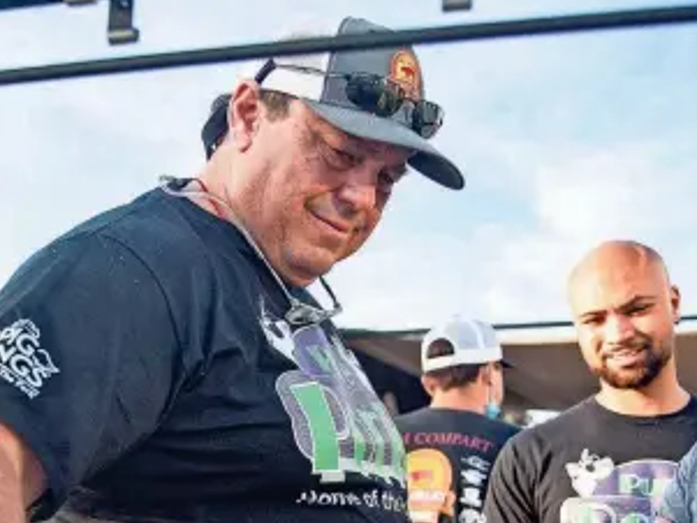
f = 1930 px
How far off is the sunglasses at [376, 96] from whoever took this picture?
Answer: 189 cm
i need the depth for the surface at [17, 322]
Answer: 161 cm
Please report the distance between the lens and the surface at [309, 503].
Answer: 186 cm
Give me the depth of the surface at [640, 477].
Answer: 249 cm
Check whether the distance from the camera to the surface at [84, 399] exceeds 90 cm.
Answer: yes
